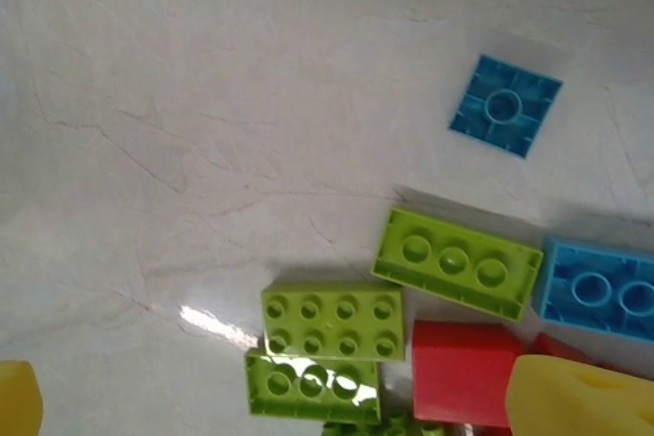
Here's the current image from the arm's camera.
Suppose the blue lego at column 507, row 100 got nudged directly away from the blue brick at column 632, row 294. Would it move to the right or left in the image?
left
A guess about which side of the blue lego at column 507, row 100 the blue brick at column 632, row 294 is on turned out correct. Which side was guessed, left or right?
right
